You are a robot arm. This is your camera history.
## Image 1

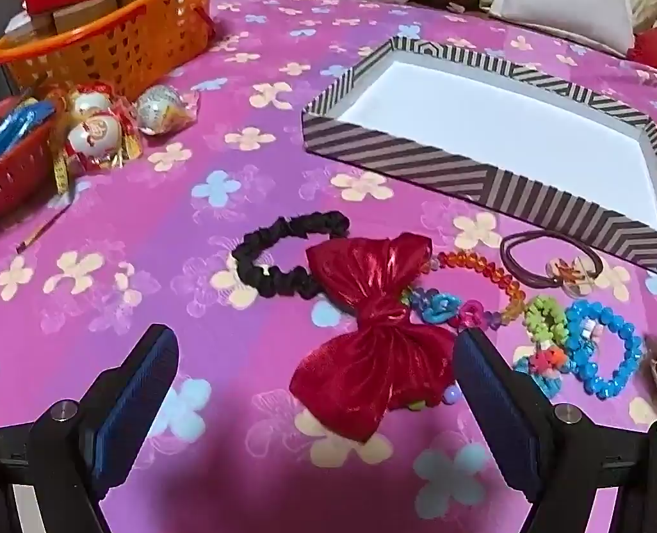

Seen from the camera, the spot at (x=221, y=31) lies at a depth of 53.3 cm.
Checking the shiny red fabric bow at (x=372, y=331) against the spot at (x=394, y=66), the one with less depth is the shiny red fabric bow at (x=372, y=331).
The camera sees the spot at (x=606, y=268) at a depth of 23.4 cm.
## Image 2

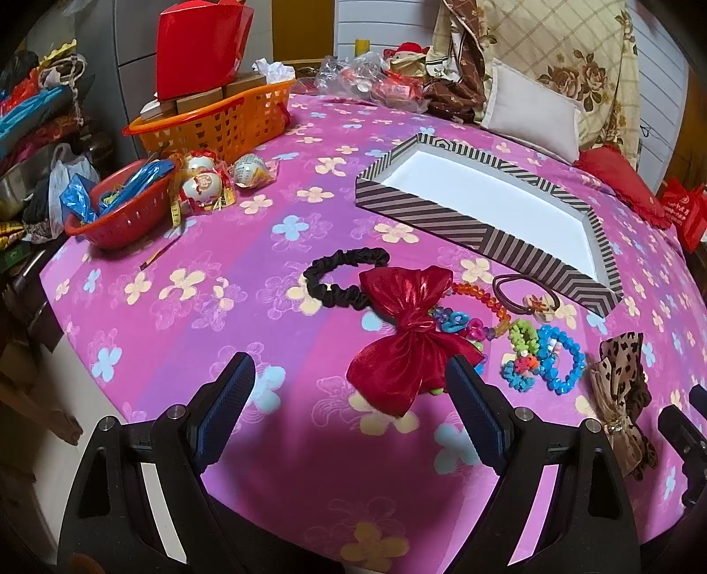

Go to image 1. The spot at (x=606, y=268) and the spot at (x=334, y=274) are 19.9 cm apart.
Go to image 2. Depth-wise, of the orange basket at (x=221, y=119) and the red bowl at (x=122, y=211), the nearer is the red bowl.
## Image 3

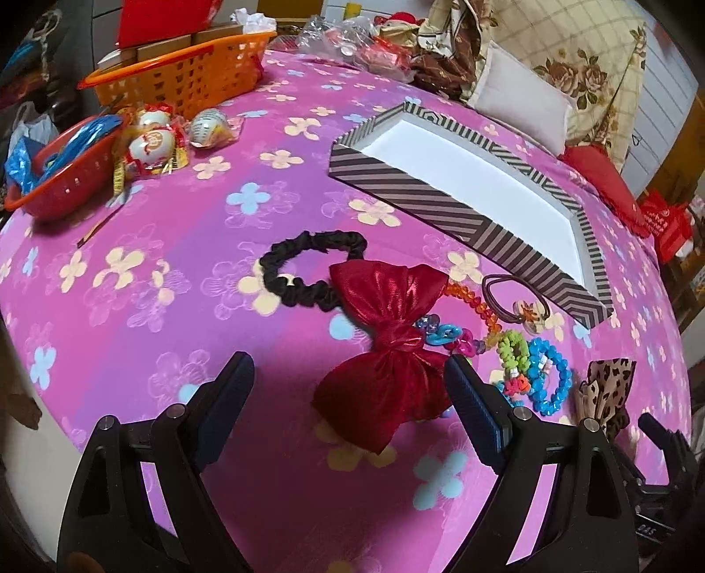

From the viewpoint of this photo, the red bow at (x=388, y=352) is 13.9 cm away.
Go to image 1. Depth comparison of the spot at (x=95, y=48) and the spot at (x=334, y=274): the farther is the spot at (x=95, y=48).
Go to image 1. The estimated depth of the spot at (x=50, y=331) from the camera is 20.5 cm.
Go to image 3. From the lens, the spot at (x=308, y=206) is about 22.0 cm away.
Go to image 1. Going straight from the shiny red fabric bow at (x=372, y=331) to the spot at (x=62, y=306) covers 19.8 cm.
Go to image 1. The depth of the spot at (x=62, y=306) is 21.8 cm.
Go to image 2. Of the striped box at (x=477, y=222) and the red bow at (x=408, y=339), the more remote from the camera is the striped box.
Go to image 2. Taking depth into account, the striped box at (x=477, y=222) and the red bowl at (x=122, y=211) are 36.6 cm apart.
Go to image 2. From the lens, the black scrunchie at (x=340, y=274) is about 23.6 cm away.
